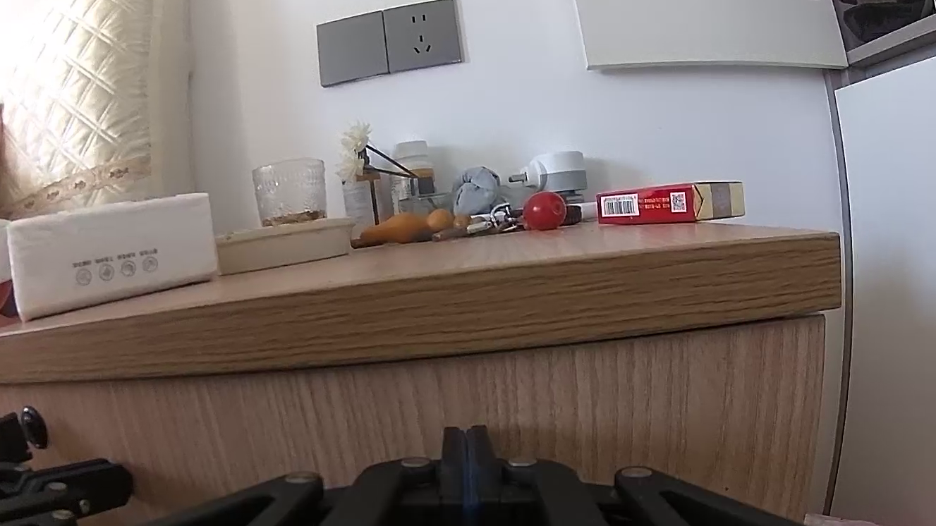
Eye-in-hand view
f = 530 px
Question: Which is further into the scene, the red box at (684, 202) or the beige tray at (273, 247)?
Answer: beige tray

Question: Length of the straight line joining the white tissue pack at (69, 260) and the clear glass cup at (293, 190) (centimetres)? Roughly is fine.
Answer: 28

